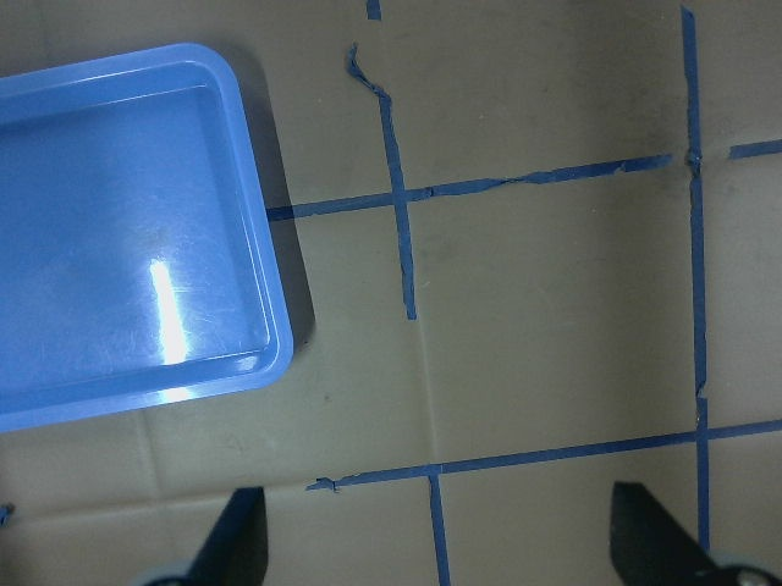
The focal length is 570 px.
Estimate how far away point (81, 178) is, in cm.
45.2
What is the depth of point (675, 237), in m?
0.461
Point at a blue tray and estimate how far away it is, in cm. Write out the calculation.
Location: (142, 299)
Edge pixels: (90, 62), (149, 404)
Size in the image = sqrt((149 - 90)**2 + (404 - 62)**2) = 347 px
Physical size ~ 26.1 cm
Distance = focal length * physical size / size in the image = 570 * 26.1 / 347 = 42.9 cm
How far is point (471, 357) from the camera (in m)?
0.480
